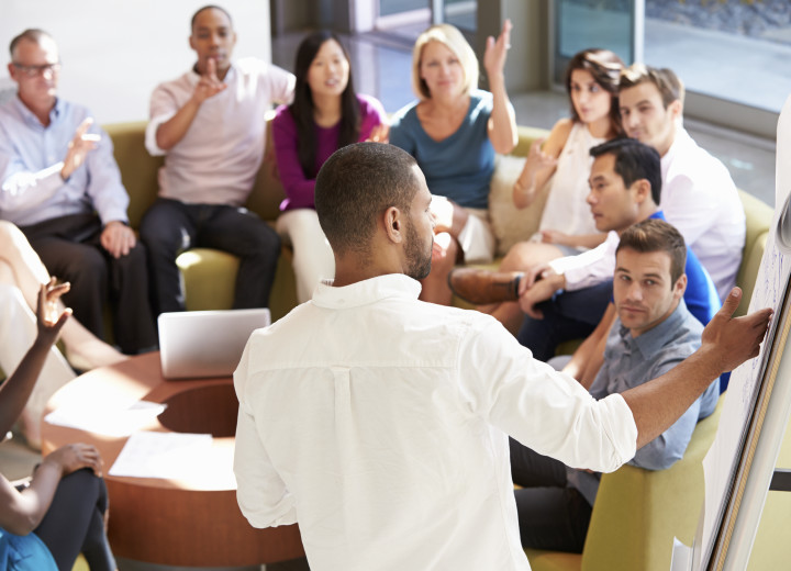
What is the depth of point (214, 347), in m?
3.396
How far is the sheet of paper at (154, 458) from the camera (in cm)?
295.3
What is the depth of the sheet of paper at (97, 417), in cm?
318.4
